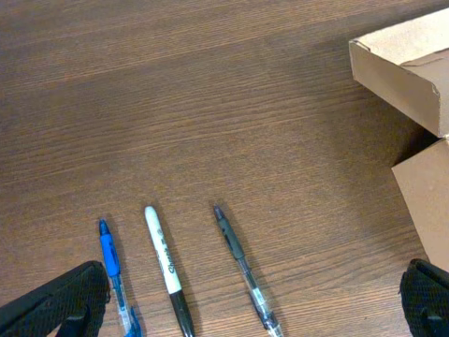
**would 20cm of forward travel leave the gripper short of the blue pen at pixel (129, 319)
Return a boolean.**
false

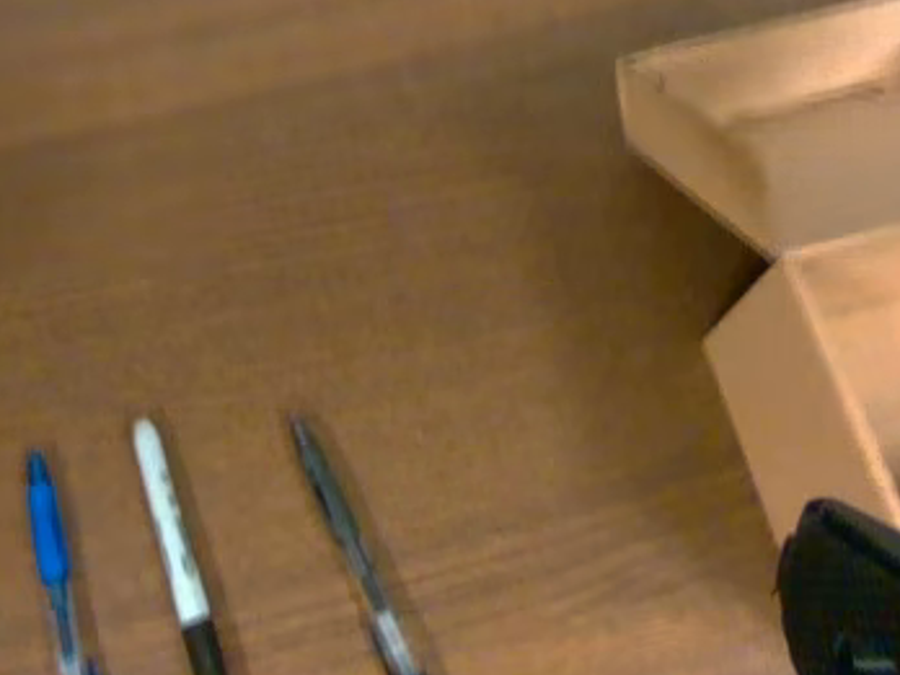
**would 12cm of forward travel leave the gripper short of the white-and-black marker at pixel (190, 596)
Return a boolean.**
true

